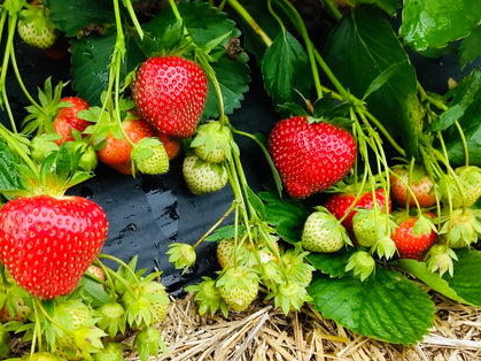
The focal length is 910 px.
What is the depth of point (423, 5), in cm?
39.5
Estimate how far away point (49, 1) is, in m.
0.39
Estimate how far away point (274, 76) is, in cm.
44.7
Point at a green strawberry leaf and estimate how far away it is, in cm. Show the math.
Location: (367, 68)
Endpoints: (347, 15), (417, 147)
Size in the image = sqrt((417 - 347)**2 + (147 - 15)**2) = 149 px
Physical size ~ 7.4 cm
Distance from the camera = focal length * physical size / size in the image = 910 * 7.4 / 149 = 45.2 cm
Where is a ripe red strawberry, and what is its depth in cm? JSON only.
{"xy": [48, 242], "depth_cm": 32.2}
